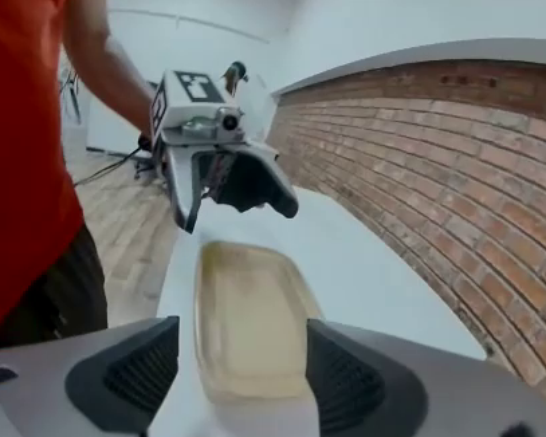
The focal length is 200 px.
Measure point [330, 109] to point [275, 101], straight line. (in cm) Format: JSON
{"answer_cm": 161.5}
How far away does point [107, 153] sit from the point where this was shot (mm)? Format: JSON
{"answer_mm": 2417}
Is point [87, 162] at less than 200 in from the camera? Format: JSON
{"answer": true}
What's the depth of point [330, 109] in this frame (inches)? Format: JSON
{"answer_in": 53.2}
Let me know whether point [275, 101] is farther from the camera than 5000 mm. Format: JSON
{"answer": false}
